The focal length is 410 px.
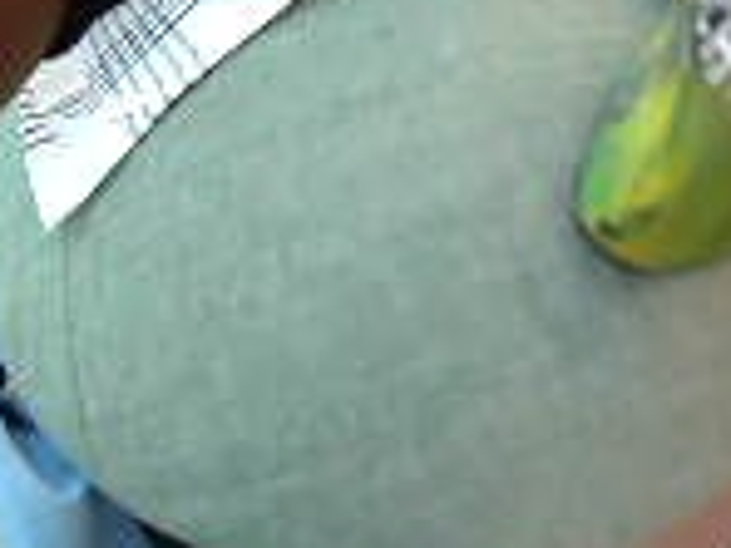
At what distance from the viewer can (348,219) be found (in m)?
0.146

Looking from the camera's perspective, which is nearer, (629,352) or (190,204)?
(629,352)

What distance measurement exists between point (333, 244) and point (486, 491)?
9.9 cm

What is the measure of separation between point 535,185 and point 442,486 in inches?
4.39

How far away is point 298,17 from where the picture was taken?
0.175 metres

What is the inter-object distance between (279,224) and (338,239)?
0.024 meters

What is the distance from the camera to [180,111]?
0.176m

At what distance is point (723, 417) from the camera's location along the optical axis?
0.103 meters

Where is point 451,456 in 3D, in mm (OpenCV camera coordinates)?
(25, 60, 123)

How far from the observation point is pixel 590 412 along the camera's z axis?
11.8 centimetres

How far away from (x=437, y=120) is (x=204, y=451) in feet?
0.498

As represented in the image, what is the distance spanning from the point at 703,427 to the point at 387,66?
19.2 centimetres

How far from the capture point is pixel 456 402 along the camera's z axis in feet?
0.415

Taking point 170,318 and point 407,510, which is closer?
point 407,510

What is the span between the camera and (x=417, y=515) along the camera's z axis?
121mm

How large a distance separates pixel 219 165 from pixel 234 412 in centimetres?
9.6

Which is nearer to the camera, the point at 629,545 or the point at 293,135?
the point at 629,545

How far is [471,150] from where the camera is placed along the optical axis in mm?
143

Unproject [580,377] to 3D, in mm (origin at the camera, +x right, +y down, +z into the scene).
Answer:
(70, 37, 121)

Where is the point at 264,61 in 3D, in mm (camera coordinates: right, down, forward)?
(-52, -94, 170)

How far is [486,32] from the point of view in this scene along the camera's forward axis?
153mm
